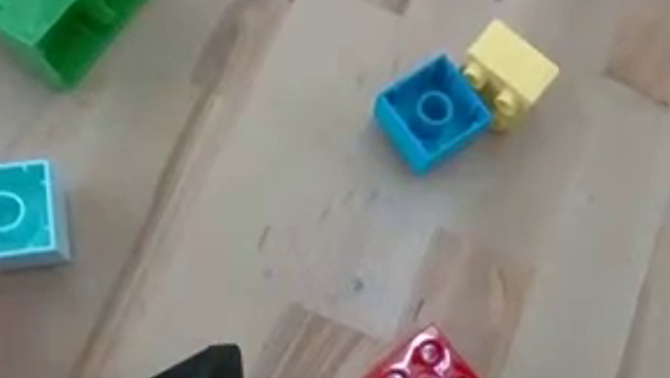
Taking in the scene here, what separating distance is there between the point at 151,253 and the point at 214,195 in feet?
0.10

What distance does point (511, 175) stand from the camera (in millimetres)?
301

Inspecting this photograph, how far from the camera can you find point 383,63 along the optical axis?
1.021 feet

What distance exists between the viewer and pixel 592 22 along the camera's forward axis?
325mm

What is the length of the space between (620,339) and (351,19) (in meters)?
0.17

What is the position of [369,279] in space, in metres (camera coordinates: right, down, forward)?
(0.014, 0.034, 0.284)

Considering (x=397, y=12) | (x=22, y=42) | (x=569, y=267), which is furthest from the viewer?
(x=397, y=12)

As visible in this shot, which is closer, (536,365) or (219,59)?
(536,365)

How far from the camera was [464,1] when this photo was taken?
0.32 m

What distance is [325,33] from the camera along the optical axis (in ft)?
1.03

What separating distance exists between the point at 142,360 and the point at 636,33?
0.24 meters

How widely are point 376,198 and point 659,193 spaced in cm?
12.0

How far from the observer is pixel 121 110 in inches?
11.71

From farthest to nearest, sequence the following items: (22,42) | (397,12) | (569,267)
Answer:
(397,12), (569,267), (22,42)

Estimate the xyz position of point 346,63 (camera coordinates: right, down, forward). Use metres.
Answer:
(0.006, -0.050, 0.310)

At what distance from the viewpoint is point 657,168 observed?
0.31 m

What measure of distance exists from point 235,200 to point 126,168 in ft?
0.14

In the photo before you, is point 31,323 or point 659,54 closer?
point 31,323

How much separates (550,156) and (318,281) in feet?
0.36

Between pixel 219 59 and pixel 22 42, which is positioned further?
pixel 219 59

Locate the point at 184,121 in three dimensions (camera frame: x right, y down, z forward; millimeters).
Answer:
(-56, -25, 298)

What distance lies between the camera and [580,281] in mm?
289

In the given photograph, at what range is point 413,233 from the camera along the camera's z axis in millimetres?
291
